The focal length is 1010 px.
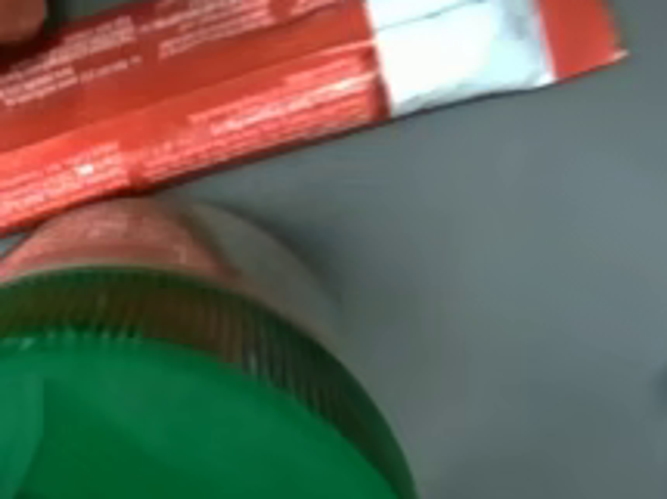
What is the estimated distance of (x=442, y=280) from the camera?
16.8 cm

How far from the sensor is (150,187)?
0.156 m

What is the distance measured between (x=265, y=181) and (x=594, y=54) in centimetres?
5.3

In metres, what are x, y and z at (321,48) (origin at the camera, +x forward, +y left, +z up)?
(0.154, 0.003, 0.030)

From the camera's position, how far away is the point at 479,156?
6.50 inches

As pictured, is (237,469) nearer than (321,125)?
Yes

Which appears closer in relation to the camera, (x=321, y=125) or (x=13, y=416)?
(x=13, y=416)

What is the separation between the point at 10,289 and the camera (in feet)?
0.317

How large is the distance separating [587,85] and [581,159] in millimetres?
11

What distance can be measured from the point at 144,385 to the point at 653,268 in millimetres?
110

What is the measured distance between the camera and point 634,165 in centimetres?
16.7

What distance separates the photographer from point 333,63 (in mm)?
155

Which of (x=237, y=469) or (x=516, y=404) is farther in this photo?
(x=516, y=404)

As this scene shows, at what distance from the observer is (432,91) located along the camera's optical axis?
158 millimetres

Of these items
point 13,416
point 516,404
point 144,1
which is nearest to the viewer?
point 13,416

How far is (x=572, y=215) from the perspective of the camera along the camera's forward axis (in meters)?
0.168

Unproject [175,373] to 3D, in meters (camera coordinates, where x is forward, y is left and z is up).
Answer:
(0.082, 0.013, -0.010)

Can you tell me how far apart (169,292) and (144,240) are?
0.026m

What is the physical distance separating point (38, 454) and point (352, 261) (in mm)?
90

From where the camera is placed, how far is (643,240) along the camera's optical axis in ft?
0.556

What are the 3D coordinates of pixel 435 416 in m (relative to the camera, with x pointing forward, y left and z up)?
(0.172, -0.016, -0.028)

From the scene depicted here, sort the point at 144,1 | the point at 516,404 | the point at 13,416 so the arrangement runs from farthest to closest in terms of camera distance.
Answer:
the point at 516,404 → the point at 144,1 → the point at 13,416

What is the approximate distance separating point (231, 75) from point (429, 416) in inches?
2.57
